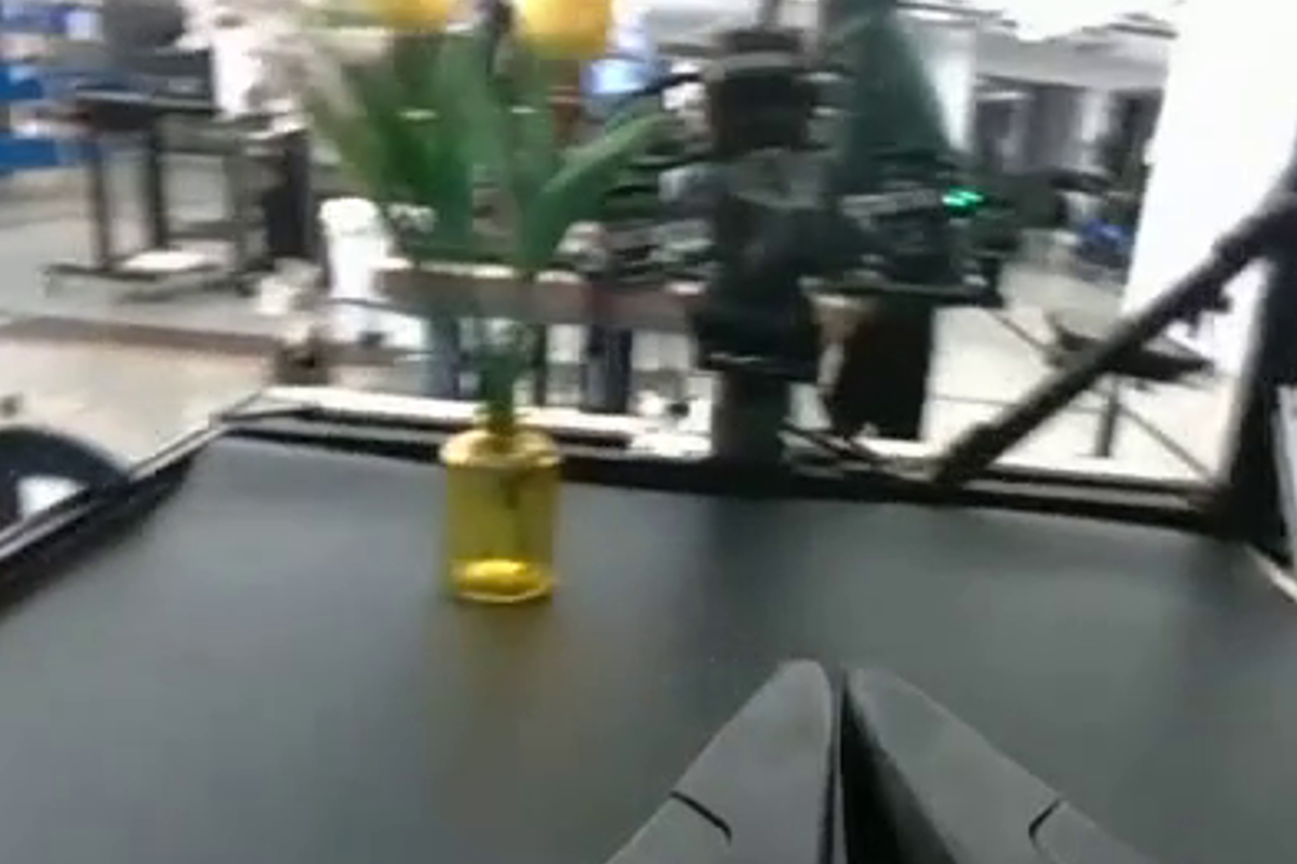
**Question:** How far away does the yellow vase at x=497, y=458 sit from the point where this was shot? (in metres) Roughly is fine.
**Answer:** 0.54 m from the camera.

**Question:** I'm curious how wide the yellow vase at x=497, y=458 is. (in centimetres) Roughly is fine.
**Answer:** I'd estimate 6 cm.

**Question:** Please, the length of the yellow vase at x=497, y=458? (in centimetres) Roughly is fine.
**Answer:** Around 9 cm, longest side.

